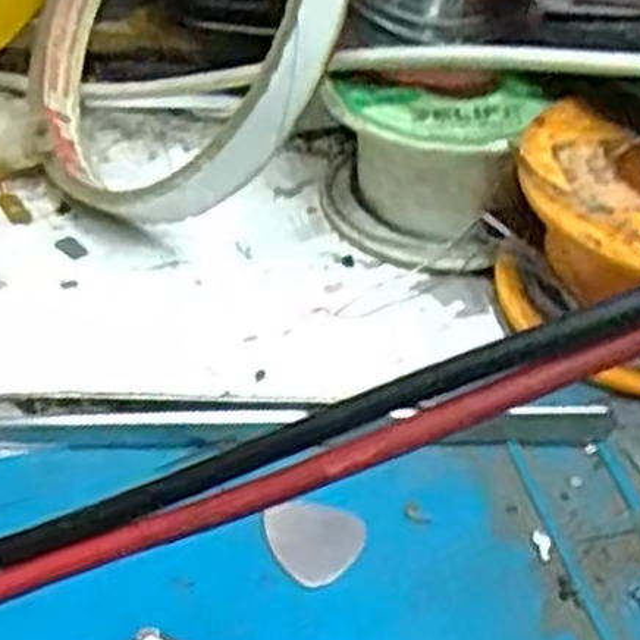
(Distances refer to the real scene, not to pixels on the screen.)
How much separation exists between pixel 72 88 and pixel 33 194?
0.091ft

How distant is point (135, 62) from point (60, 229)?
0.179 ft

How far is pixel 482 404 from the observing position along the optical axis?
113 mm

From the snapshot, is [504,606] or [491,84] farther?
[491,84]

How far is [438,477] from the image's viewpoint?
182 mm

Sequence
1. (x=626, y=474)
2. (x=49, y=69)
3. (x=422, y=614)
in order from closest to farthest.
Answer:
(x=422, y=614), (x=626, y=474), (x=49, y=69)

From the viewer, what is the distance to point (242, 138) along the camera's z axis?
0.201m

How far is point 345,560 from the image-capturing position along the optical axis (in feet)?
0.560

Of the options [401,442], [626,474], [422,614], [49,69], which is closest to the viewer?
[401,442]

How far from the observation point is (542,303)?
20.6 cm

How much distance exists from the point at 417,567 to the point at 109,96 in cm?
14.0

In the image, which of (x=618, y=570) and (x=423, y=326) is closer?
(x=618, y=570)

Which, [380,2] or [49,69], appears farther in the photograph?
[49,69]

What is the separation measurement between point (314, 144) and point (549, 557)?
12.0cm

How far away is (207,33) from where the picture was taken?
257 mm

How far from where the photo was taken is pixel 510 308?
0.210 metres

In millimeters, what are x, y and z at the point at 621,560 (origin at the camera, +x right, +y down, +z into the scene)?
(46, 37, 172)

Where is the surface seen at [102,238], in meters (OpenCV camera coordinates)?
(-0.043, -0.016, 0.230)

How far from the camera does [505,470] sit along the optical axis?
0.184 m

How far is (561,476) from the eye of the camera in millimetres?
184

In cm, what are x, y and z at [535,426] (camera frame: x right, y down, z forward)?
(3.6, 1.8, 18.8)

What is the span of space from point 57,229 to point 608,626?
13.2 centimetres

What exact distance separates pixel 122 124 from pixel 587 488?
138mm
